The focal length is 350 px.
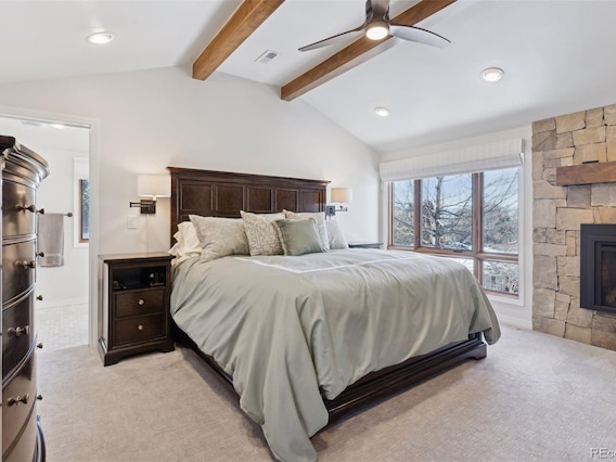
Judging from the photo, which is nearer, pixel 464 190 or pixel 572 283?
pixel 572 283

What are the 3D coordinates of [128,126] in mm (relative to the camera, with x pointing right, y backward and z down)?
(-1764, -3466, -1029)

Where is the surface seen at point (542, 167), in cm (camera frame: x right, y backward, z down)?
(249, -367, -67)

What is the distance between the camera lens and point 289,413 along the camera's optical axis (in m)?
1.70

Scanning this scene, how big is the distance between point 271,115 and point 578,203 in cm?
352

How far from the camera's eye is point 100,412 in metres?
2.15

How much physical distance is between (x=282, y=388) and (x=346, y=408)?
21.2 inches

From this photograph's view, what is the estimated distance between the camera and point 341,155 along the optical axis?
5161 millimetres

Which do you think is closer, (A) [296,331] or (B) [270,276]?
(A) [296,331]

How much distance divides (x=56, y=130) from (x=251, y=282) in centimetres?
365

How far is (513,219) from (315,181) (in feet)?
8.16

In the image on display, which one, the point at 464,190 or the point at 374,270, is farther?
the point at 464,190

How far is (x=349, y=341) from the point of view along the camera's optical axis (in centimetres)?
197

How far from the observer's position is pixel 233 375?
203 cm

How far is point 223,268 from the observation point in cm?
265

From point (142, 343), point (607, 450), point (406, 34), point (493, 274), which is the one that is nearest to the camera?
point (607, 450)

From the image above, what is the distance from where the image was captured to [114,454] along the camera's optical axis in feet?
5.80

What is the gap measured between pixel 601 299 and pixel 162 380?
3.91 meters

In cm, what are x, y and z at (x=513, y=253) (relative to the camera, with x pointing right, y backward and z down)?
(244, -411, 26)

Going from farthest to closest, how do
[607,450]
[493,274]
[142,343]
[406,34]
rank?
[493,274], [142,343], [406,34], [607,450]

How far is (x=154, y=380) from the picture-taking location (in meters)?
2.60

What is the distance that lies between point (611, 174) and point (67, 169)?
625 cm

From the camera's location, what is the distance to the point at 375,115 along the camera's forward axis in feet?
15.0
